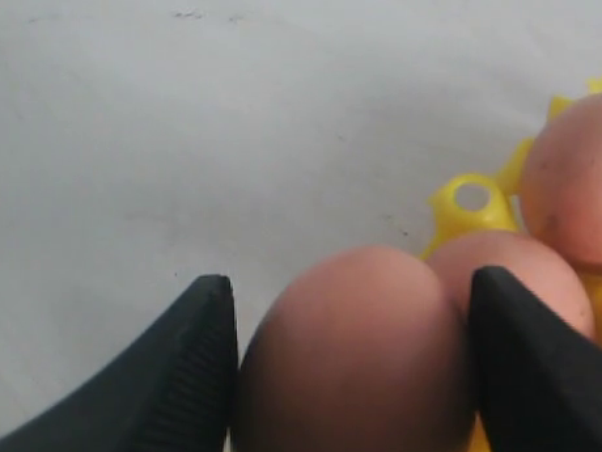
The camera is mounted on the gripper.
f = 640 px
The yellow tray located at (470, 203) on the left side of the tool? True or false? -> False
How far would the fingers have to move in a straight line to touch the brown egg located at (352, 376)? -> About 24 mm
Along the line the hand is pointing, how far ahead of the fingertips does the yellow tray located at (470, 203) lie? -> About 57 mm
